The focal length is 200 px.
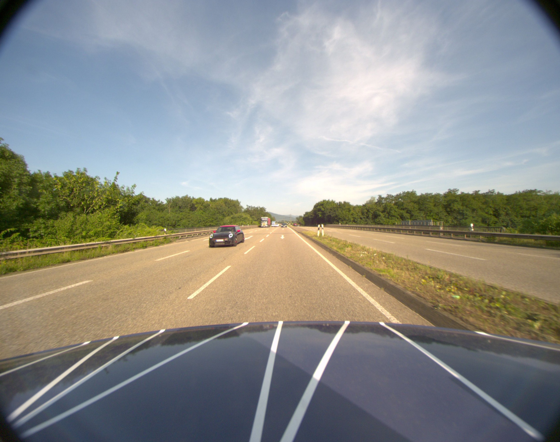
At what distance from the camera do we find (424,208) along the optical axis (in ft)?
233

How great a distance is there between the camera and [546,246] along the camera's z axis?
11794mm

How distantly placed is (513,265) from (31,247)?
20521 mm

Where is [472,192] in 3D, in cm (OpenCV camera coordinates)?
(6618, -1046, 6794)

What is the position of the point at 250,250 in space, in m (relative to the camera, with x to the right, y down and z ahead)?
(-1.80, 1.62, 11.70)

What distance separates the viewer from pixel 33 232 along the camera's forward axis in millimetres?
9502

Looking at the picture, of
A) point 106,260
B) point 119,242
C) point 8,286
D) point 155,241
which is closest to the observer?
point 8,286

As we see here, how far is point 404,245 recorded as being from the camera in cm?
1242

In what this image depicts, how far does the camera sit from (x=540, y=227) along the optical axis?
14.8 meters

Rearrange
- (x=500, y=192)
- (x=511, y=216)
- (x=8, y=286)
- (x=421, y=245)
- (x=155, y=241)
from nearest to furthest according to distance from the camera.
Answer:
(x=8, y=286) → (x=421, y=245) → (x=155, y=241) → (x=511, y=216) → (x=500, y=192)

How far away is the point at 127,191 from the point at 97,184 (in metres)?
4.14

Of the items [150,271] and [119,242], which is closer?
[150,271]

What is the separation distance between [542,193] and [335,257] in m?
116

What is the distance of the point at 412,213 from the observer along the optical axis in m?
71.0

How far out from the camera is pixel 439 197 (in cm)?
7303

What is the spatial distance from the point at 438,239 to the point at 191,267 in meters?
20.8

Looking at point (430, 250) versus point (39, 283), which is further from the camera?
point (430, 250)

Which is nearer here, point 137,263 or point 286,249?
point 137,263

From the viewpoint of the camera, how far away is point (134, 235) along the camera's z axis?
14248mm

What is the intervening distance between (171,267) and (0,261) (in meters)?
5.75

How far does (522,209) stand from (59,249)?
109305 mm

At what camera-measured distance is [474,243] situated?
15.0 metres

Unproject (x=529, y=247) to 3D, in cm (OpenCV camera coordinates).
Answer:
(1533, 147, 1213)
